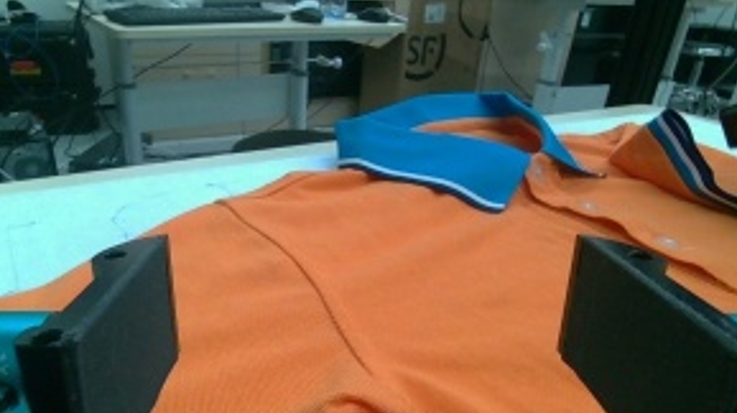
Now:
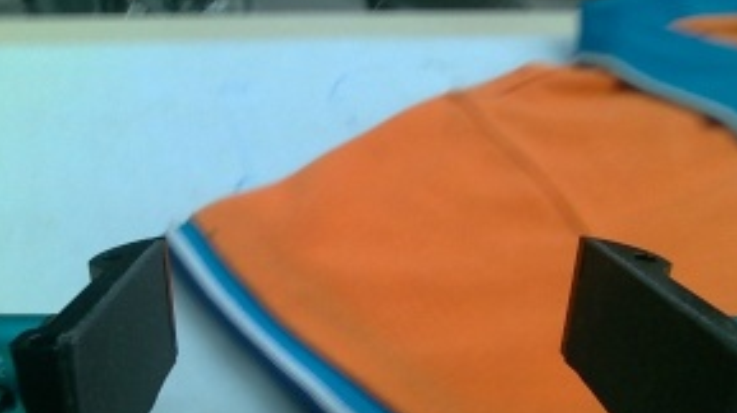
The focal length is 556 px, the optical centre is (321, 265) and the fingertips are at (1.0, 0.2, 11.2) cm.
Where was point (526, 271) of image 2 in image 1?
[257, 319]
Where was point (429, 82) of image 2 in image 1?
[203, 199]
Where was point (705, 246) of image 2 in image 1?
[429, 278]
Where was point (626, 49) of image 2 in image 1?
[367, 151]
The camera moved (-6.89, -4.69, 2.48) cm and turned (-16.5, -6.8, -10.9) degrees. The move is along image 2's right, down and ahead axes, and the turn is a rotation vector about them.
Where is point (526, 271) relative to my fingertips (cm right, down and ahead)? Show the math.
In image 1: (257, 319)
Lens distortion: small
Without the rotation = (257, 319) rotated by (16.5, 6.8, 10.9) degrees = (329, 151)
Disparity in x = 329 - 526 = -197 px
Pixels from centre = 329 - 321 = 8 px
Depth = (focal length * move right - pixels from centre * move ahead) / disparity = (556 * (-6.89) - 8 * 2.48) / (-197) = (-3830.84 - 19.84) / (-197) = -3850.68 / (-197) = 19.5 cm
Right of the camera = (x - centre x) * depth / focal length = (526 - 321) * 19.5 / 556 = 7.2 cm
Down from the camera = (y - centre y) * depth / focal length = (271 - 265) * 19.5 / 556 = 0.2 cm
Offset = (right, down, depth) - fingertips = (7.2, 0.2, 19.5) - (1.0, 0.2, 11.2) = (6.2, 0.0, 8.3) cm
Would the fingertips close on that exact spot? no
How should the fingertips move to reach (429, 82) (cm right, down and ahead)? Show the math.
In image 1: (203, 199)
Lens distortion: small
Without the rotation = (203, 199) rotated by (16.5, 6.8, 10.9) degrees = (295, 12)
Disparity in x = 295 - 429 = -134 px
Pixels from centre = 295 - 321 = -26 px
Depth = (focal length * move right - pixels from centre * move ahead) / disparity = (556 * (-6.89) - (-26) * 2.48) / (-134) = (-3830.84 - (-64.48)) / (-134) = -3766.36 / (-134) = 28.1 cm
Right of the camera = (x - centre x) * depth / focal length = (429 - 321) * 28.1 / 556 = 5.5 cm
Down from the camera = (y - centre y) * depth / focal length = (82 - 265) * 28.1 / 556 = -9.2 cm
Offset = (right, down, depth) - fingertips = (5.5, -9.2, 28.1) - (1.0, 0.2, 11.2) = (4.5, -9.4, 16.9) cm
Would the fingertips close on that exact spot? no
